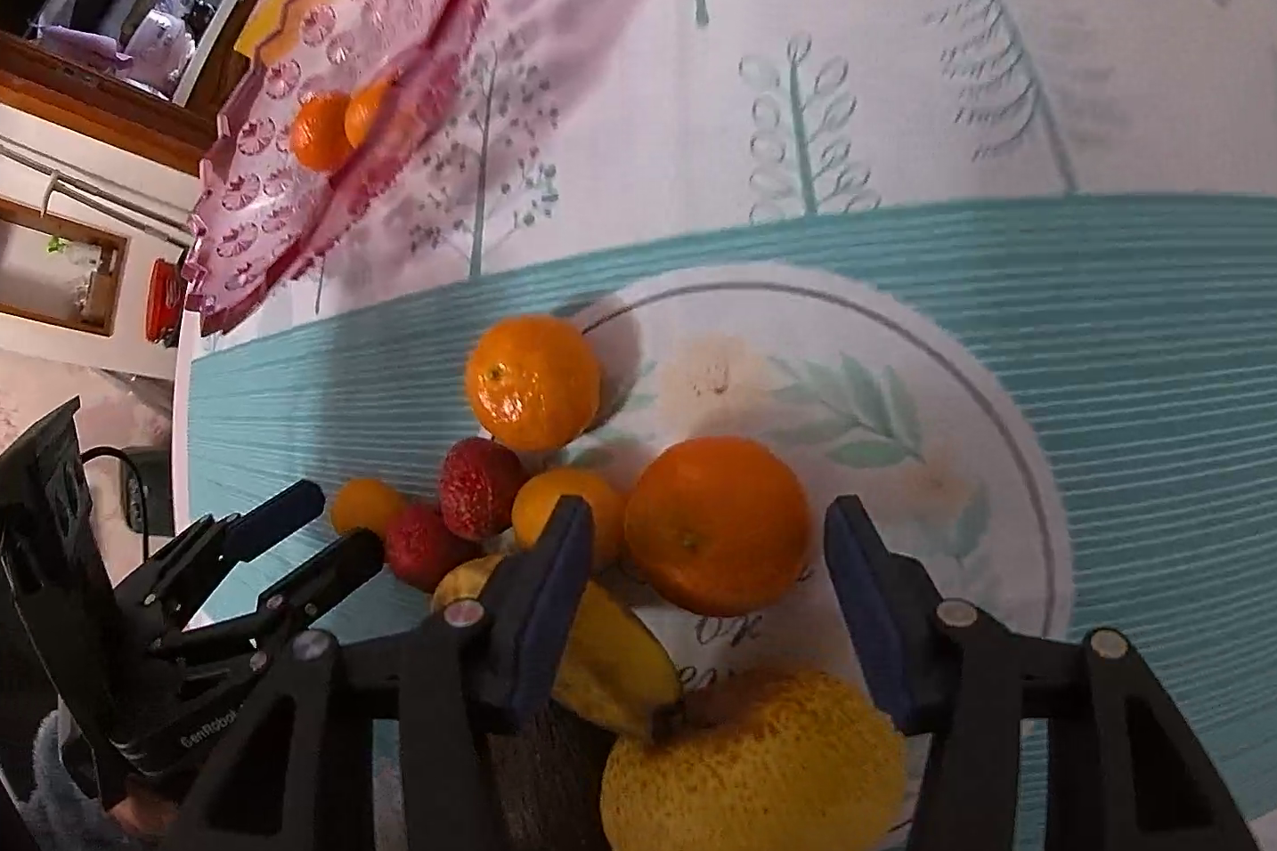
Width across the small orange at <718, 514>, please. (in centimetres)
That'd be about 4.0 cm.
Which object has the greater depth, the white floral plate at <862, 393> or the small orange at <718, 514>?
The more distant is the white floral plate.
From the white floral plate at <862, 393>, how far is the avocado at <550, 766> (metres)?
Just about 0.135 m.
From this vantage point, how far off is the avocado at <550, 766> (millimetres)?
Roughly 114 mm from the viewpoint.
